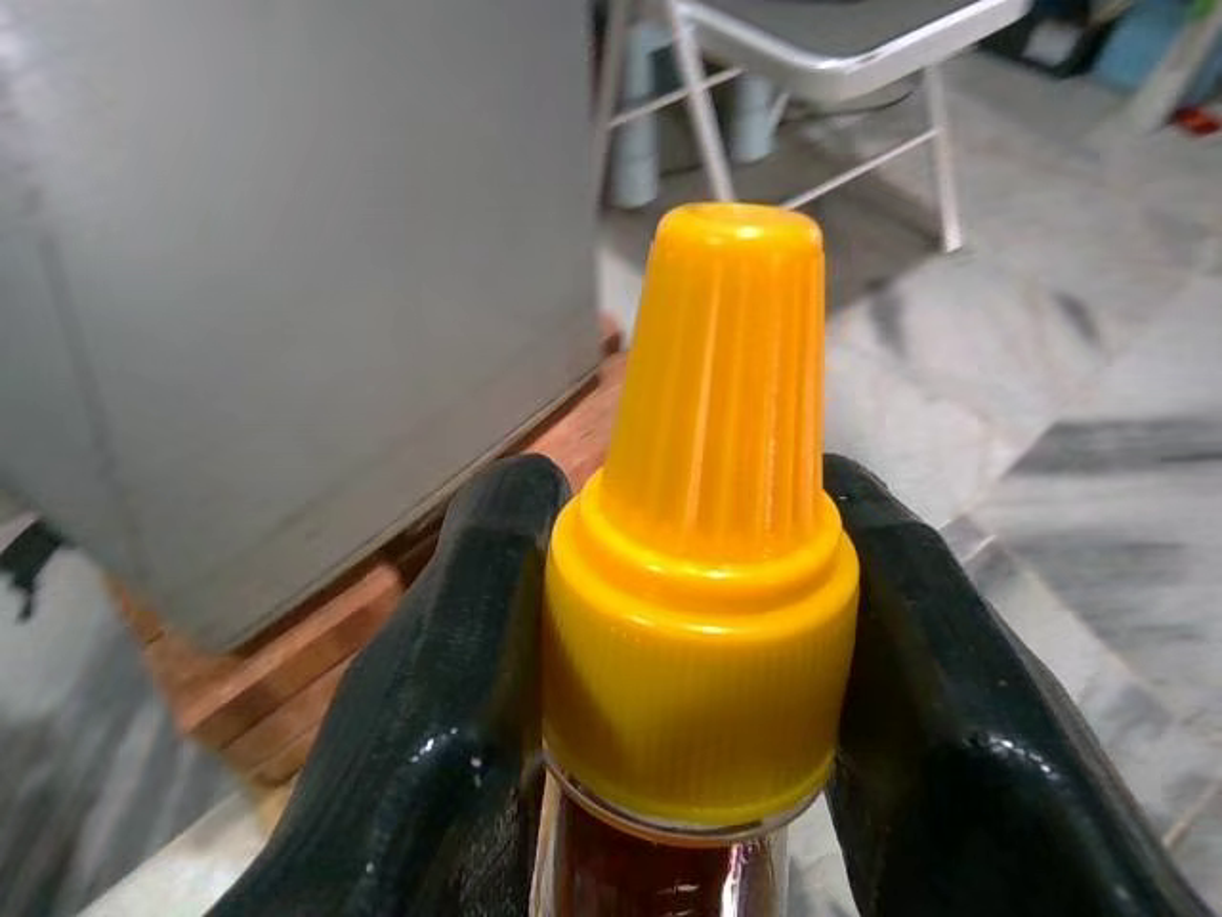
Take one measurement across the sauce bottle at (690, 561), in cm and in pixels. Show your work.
True size ≈ 2.7 cm
Endpoints: (548, 557), (856, 566)
Size in pixels = √((856 - 548)² + (566 - 557)²) = 308 px
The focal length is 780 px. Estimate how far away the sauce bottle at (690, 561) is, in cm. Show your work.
Distance = focal length · true size / size in pixels = 780 · 2.7 / 308 = 6.8 cm
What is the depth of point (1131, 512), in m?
0.941
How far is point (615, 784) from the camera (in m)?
0.070
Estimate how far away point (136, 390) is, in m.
0.449
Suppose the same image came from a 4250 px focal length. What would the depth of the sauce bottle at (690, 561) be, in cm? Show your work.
Distance = focal length · true size / size in pixels = 4250 · 2.7 / 308 = 37.3 cm
